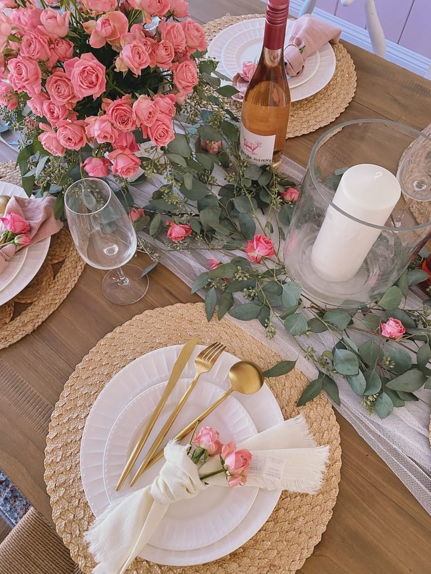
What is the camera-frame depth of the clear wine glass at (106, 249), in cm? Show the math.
Opposite edges: (77, 181), (137, 302)
Actual size parallel to the image plane: about 19.0 cm
Apparent size = sqrt((137 - 77)^2 + (302 - 181)^2) = 135 px
Focal length: about 460 px
Depth = focal length * actual size / apparent size = 460 * 19.0 / 135 = 64.7 cm
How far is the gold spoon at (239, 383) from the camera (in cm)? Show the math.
Opposite edges: (142, 471), (262, 385)
Actual size parallel to the image plane: about 20.7 cm
Apparent size = sqrt((262 - 142)^2 + (471 - 385)^2) = 148 px
Depth = focal length * actual size / apparent size = 460 * 20.7 / 148 = 64.3 cm
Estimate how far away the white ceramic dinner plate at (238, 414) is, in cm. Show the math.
Opposite edges: (177, 344), (177, 565)
Actual size parallel to the image plane: about 29.8 cm
Apparent size = 565 - 344 = 221 px
Depth = focal length * actual size / apparent size = 460 * 29.8 / 221 = 62.0 cm
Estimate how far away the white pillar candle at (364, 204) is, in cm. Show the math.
Opposite edges: (382, 167), (320, 277)
Actual size parallel to the image plane: about 17.1 cm
Apparent size = sqrt((382 - 320)^2 + (277 - 167)^2) = 126 px
Depth = focal length * actual size / apparent size = 460 * 17.1 / 126 = 62.4 cm
